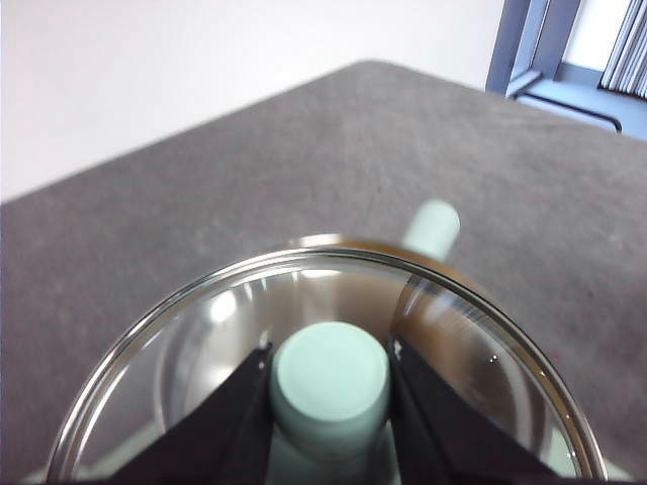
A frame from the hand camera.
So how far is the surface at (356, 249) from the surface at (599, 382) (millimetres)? about 277 millimetres
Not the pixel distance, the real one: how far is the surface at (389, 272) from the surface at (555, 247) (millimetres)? about 357 millimetres
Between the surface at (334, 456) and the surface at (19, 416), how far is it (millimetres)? about 310 millimetres
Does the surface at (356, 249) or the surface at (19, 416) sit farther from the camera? the surface at (19, 416)
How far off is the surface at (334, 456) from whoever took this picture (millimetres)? about 106 millimetres
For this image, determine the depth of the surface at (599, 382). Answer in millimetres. about 355 millimetres
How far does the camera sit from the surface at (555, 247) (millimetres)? about 477 millimetres
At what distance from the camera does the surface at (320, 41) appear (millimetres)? about 776 millimetres
